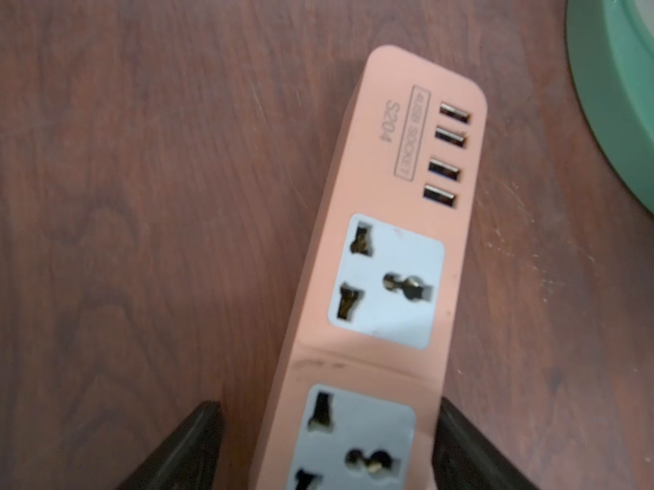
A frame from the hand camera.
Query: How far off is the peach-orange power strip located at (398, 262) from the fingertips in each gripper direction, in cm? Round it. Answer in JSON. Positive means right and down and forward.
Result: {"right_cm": 2, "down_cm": -5, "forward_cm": 1}
